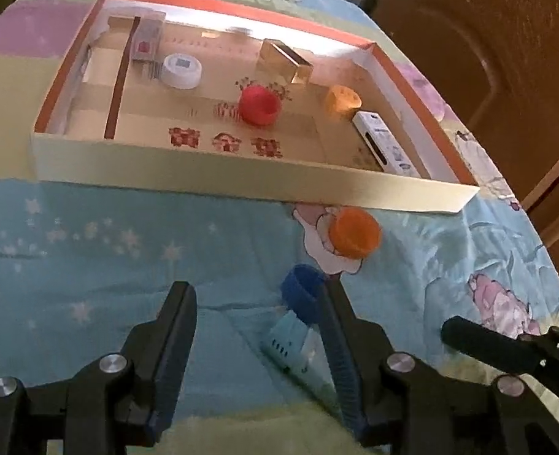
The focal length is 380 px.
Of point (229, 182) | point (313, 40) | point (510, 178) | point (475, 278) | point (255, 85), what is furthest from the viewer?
point (510, 178)

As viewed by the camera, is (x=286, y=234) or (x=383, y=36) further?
(x=383, y=36)

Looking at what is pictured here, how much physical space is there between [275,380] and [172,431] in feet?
0.166

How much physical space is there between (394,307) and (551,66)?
617 mm

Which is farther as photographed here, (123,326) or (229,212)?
(229,212)

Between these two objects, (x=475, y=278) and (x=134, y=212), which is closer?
(x=134, y=212)

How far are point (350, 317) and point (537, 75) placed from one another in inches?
27.64

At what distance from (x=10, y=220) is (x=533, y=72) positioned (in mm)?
781

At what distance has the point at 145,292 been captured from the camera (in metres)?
0.160

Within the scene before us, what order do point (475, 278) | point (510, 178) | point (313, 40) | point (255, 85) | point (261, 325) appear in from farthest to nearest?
point (510, 178) > point (313, 40) > point (255, 85) > point (475, 278) > point (261, 325)

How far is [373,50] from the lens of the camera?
0.383 metres

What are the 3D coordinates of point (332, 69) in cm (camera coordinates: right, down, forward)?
(5.7, -16.2, 36.1)

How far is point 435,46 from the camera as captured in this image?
0.811 m

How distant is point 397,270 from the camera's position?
0.223 meters

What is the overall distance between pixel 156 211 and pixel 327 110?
0.176m

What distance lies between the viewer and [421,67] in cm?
86.4

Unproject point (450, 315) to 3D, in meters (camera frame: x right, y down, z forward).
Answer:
(0.107, 0.057, 0.215)

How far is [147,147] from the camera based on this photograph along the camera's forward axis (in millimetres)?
168

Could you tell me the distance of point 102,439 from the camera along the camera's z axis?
56mm

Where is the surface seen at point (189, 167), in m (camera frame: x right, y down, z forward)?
(-0.046, -0.030, 0.186)

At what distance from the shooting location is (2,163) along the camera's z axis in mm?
164

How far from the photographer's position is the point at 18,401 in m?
0.061

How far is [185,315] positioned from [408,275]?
16.0cm
